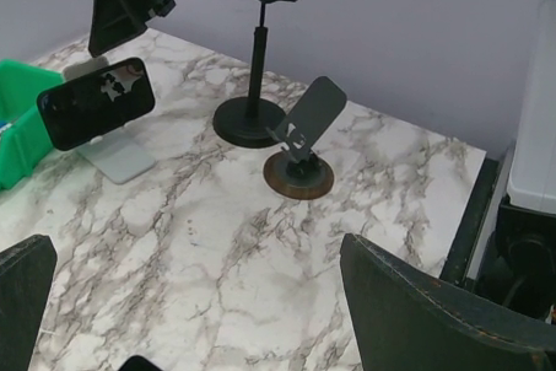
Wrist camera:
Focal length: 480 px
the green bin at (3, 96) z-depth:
678 millimeters
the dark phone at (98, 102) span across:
75 millimeters
